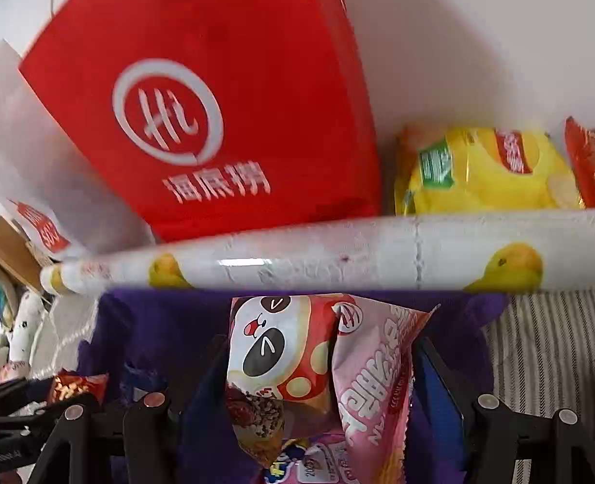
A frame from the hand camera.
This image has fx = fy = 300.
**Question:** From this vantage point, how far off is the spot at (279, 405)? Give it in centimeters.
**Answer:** approximately 8 cm

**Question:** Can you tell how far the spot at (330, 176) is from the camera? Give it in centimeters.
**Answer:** approximately 19 cm

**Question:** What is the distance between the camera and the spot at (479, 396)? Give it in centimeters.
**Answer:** approximately 6 cm

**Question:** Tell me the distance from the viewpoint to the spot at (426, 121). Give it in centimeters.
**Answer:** approximately 25 cm

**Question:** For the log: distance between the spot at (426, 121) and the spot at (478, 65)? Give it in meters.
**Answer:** approximately 0.08 m

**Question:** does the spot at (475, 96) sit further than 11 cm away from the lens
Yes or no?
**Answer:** yes

